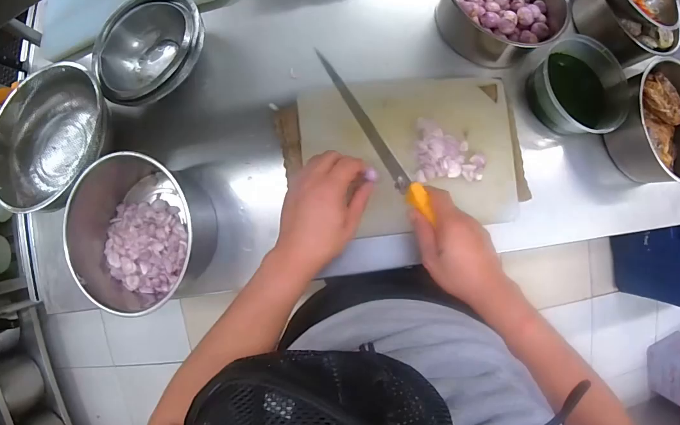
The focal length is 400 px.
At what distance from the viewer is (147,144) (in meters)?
0.55

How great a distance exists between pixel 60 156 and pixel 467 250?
0.59 meters

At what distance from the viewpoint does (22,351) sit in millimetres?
1156

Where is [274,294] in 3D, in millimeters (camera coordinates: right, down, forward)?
(-70, 87, 413)

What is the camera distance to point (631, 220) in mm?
553

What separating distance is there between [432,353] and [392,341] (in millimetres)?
37

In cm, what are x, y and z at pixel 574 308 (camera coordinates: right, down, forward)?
(92.9, 36.0, 134.1)

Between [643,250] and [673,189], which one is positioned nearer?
[673,189]

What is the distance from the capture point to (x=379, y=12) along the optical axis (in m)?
0.55

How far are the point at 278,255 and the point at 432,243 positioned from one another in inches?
6.83

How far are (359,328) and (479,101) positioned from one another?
14.11 inches

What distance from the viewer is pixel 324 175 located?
45.0 cm

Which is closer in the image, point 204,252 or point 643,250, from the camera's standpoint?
point 204,252

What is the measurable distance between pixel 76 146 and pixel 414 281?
1.865ft

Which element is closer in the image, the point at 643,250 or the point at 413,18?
the point at 413,18

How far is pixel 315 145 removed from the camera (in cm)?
52.2

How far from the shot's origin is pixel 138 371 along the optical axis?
131.3 centimetres

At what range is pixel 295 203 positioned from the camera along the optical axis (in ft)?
1.48

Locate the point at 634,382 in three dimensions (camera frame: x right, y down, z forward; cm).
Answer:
(131.7, 72.4, 128.7)

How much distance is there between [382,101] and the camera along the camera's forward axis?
1.712ft

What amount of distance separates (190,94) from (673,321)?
203.6 centimetres
